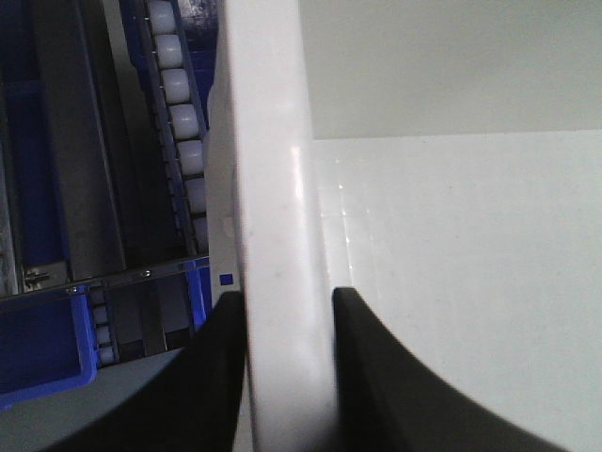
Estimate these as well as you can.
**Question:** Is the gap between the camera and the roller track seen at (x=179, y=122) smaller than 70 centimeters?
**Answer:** yes

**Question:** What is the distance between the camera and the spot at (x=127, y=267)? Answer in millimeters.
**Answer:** 364 millimeters

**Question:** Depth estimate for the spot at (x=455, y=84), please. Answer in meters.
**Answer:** 0.271 meters

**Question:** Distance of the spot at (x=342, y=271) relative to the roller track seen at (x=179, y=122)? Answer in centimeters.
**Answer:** 22.0 centimeters

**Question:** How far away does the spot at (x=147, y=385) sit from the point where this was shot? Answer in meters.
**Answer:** 0.075 meters

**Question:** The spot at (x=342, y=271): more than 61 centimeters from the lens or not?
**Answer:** no

